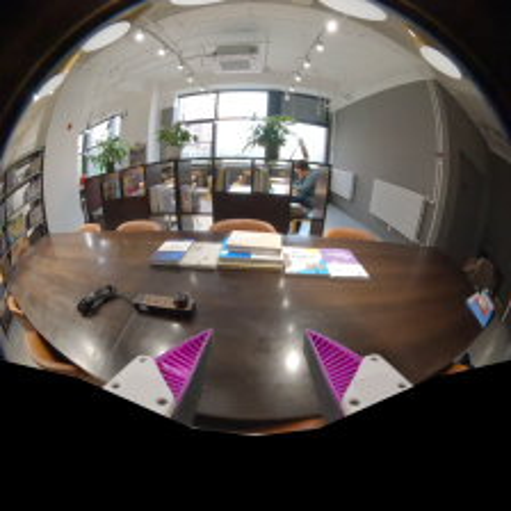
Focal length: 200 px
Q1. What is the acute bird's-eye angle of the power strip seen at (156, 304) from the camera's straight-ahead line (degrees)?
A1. 89

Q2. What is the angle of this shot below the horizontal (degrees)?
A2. 28

